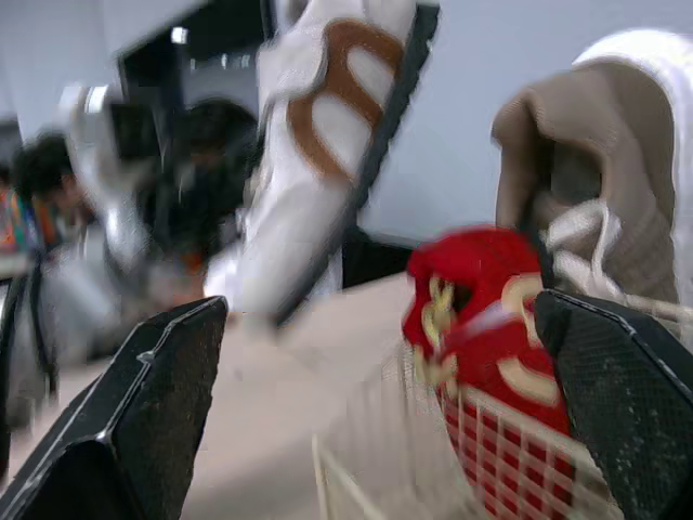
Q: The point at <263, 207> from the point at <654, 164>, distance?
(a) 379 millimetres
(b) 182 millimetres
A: b
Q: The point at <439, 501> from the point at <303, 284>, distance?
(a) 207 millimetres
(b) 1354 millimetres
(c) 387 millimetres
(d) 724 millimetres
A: a
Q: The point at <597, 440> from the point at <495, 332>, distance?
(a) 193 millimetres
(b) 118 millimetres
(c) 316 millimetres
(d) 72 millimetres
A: b
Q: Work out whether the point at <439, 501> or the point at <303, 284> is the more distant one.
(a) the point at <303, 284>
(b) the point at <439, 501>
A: b
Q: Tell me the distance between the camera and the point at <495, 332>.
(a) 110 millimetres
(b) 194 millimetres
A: b
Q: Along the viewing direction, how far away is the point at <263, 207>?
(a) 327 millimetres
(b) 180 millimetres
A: b
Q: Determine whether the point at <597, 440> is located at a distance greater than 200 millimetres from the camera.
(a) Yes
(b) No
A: b
